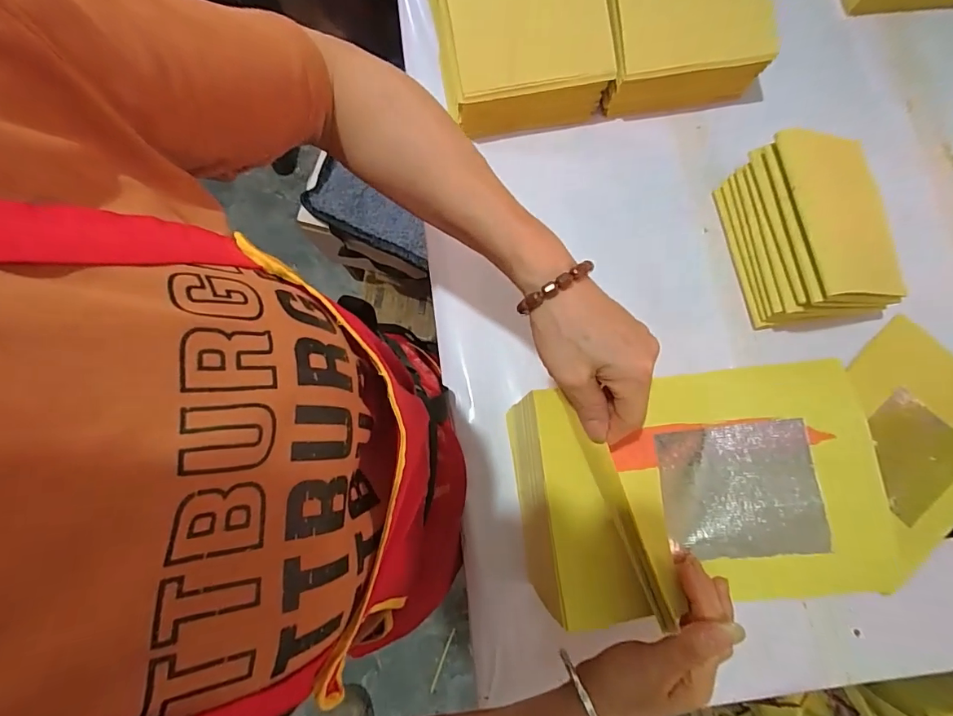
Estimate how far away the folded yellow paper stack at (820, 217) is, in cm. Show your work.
Opposite edges: (782, 130), (838, 319)
Physical size: about 19.1 cm
Apparent size = sqrt((838 - 782)^2 + (319 - 130)^2) = 197 px
Focal length: about 460 px
Depth = focal length * physical size / apparent size = 460 * 19.1 / 197 = 44.6 cm
